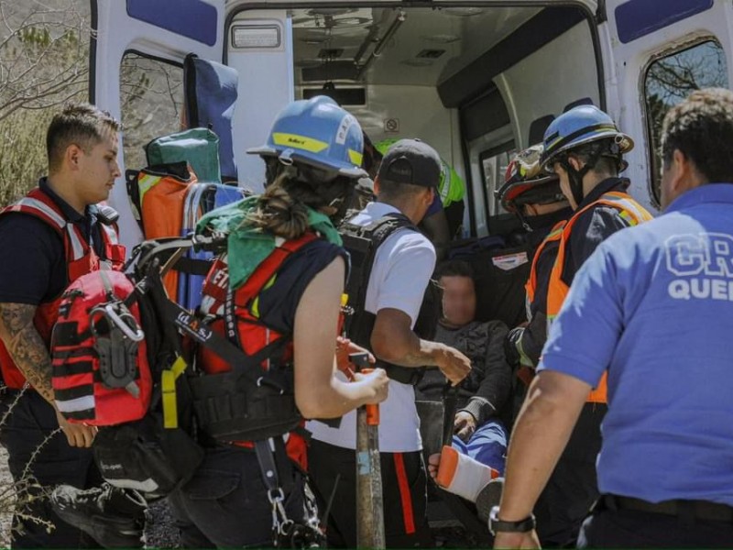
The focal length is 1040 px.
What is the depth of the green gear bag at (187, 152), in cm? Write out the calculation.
Edges: (145, 154), (219, 154)
True size ~ 28.3 cm
Size in pixels = 219 - 145 = 74 px
Depth = focal length * true size / size in pixels = 1040 * 28.3 / 74 = 397.7 cm
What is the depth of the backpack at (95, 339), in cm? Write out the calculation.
Edges: (86, 274), (111, 426)
True size ~ 37.3 cm
Size in pixels = sqrt((111 - 86)**2 + (426 - 274)**2) = 154 px
Depth = focal length * true size / size in pixels = 1040 * 37.3 / 154 = 251.9 cm
